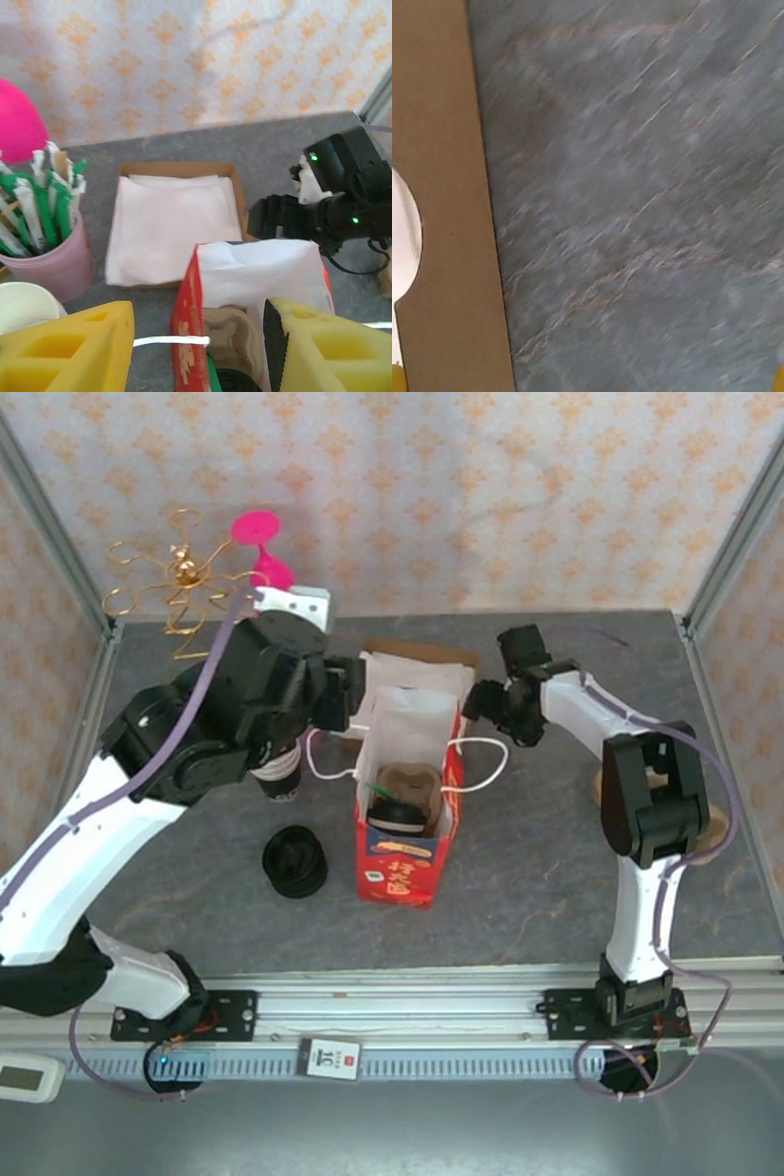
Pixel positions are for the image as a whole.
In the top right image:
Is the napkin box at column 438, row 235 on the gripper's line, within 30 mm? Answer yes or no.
No
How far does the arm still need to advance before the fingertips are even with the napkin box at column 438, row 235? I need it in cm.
Around 3.8 cm forward.
